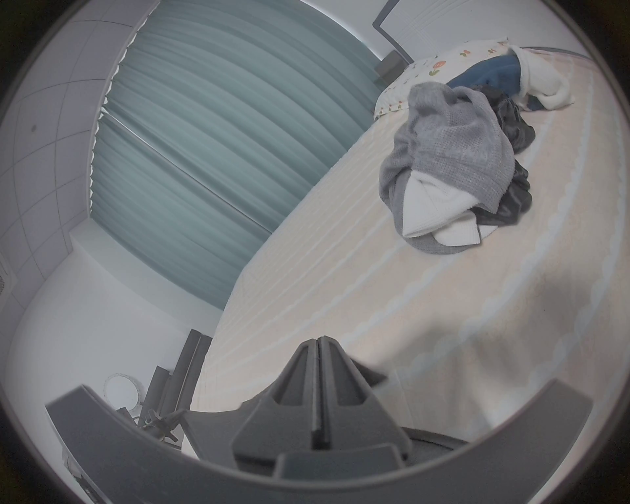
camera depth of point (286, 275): 21.4 inches
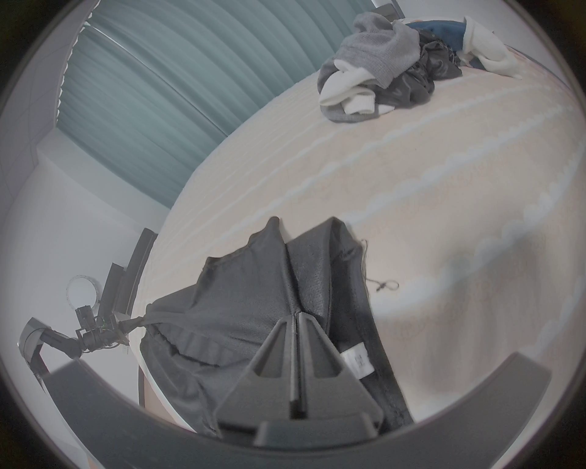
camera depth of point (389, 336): 3.1 inches
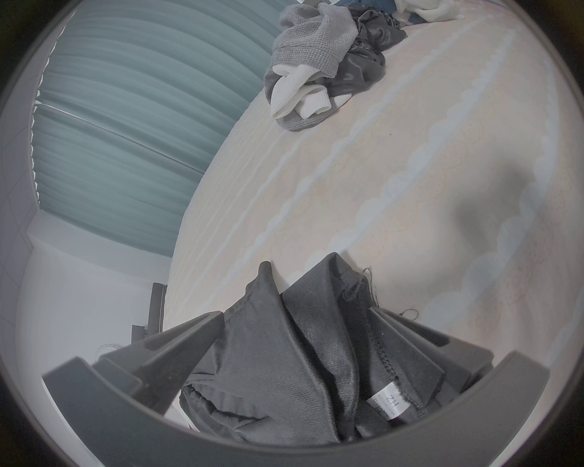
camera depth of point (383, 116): 4.6 inches
